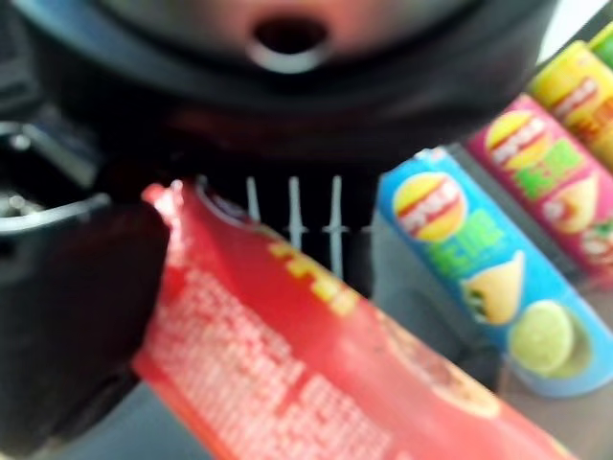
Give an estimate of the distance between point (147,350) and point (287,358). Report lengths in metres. My estimate is 0.040 m.
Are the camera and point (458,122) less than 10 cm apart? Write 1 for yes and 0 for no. 1
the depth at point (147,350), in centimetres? Around 8.2 cm.
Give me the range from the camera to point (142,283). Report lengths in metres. Approximately 0.068 m.
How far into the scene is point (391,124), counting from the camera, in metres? About 0.054 m from the camera.
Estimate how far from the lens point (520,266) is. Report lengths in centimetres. 17.8 cm from the camera.
